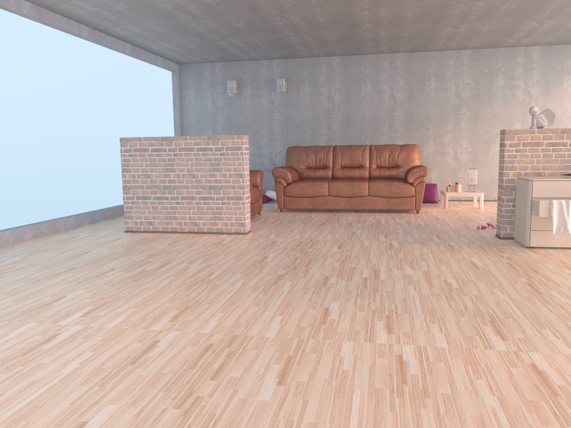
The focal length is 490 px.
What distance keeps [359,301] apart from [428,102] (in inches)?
242

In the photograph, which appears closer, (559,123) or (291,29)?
(291,29)

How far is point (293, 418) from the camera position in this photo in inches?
64.6

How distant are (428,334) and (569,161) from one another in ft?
10.3

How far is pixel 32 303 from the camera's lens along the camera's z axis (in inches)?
116

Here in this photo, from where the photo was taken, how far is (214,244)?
474cm

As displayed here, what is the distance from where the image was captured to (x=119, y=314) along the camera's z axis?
107 inches

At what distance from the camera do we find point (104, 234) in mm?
5417

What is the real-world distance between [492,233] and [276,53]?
4.67 meters

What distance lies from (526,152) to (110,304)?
3.90 meters

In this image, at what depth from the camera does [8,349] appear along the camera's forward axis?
2.27m

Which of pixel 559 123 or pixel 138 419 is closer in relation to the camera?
pixel 138 419

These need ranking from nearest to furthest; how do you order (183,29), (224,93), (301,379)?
(301,379) < (183,29) < (224,93)

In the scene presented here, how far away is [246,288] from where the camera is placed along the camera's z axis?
3.22 metres

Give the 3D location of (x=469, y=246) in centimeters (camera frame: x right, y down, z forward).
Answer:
(166, 30, 448)

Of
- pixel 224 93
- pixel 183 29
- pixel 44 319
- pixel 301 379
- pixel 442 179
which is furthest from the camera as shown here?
pixel 224 93

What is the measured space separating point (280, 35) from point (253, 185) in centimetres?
212

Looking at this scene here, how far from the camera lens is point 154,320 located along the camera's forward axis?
262 cm

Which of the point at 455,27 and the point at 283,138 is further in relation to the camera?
the point at 283,138

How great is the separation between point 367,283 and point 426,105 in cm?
576

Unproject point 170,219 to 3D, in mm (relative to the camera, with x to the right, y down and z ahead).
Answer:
(-1268, 58, 5444)

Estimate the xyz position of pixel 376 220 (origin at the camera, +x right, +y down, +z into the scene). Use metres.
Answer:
(1.14, 0.09, 6.17)

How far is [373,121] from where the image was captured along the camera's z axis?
8.44 metres
